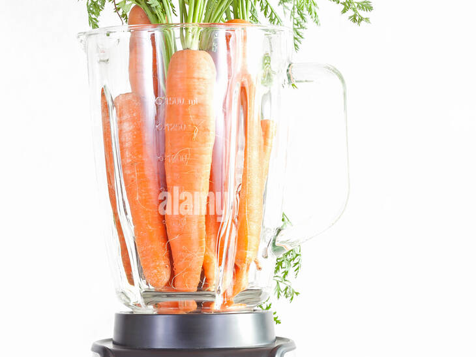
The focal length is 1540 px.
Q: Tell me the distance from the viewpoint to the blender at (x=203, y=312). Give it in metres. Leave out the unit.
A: 1.036
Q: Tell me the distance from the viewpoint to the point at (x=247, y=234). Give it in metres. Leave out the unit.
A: 1.057
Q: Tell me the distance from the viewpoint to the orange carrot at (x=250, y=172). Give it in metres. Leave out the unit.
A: 1.052
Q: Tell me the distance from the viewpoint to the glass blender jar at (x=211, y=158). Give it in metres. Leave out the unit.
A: 1.034
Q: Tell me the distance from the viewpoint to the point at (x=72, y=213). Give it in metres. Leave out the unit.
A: 1.292
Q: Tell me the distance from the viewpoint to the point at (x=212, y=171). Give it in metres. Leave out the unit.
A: 1.039
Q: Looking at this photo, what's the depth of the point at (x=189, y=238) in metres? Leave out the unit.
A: 1.031
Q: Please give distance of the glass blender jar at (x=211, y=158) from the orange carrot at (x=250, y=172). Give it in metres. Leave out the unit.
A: 0.033
